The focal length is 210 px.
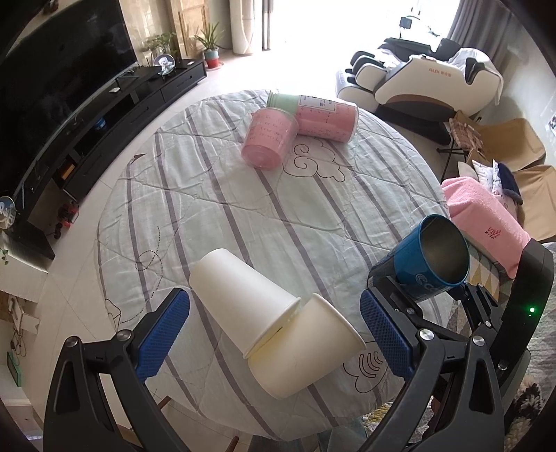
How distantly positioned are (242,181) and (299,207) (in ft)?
0.267

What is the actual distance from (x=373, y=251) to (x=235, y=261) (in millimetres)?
165

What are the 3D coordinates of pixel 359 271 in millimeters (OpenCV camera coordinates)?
(100, 49, 231)

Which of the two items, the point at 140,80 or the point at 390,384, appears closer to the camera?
the point at 390,384

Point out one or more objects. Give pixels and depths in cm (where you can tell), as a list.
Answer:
- round table (215, 209): 25.8 cm
- pink towel (487, 216)

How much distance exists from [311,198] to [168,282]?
200mm

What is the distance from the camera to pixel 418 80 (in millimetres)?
942

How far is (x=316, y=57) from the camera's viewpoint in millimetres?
1906

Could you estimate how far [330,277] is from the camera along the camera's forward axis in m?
0.227

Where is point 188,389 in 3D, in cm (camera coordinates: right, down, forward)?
(-9.1, 17.3, 16.9)

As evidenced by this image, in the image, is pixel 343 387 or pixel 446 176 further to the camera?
pixel 446 176

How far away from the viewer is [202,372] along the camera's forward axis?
0.179 meters

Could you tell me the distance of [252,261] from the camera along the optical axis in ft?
0.763

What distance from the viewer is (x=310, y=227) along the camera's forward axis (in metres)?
0.251

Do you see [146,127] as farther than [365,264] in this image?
Yes

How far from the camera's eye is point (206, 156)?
292mm

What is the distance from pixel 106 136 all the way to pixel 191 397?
5.128ft

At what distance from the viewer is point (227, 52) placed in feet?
6.351
